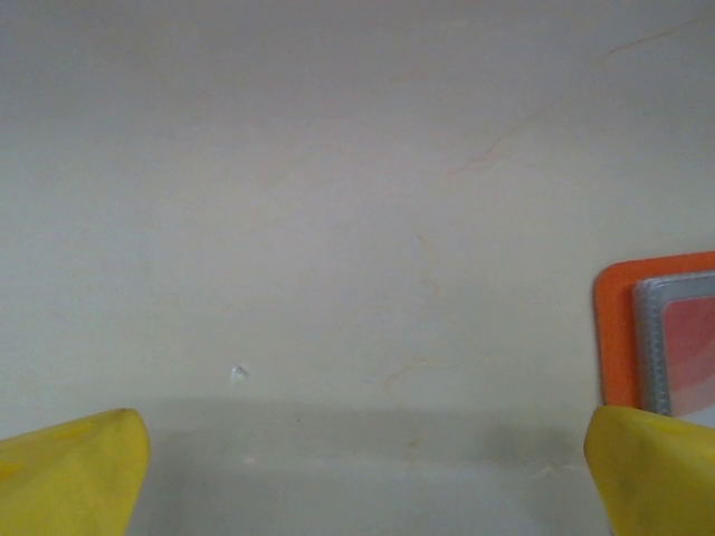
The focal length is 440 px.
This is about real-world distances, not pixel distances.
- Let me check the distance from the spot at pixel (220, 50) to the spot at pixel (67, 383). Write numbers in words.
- ten centimetres
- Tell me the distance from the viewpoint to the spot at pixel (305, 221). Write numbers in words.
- twelve centimetres
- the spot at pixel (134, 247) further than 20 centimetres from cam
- no
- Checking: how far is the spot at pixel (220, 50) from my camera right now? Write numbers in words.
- eleven centimetres
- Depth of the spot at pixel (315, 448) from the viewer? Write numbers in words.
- twelve centimetres
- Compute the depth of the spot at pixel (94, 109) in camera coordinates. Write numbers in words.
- twelve centimetres
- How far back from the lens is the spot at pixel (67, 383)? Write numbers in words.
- twelve centimetres
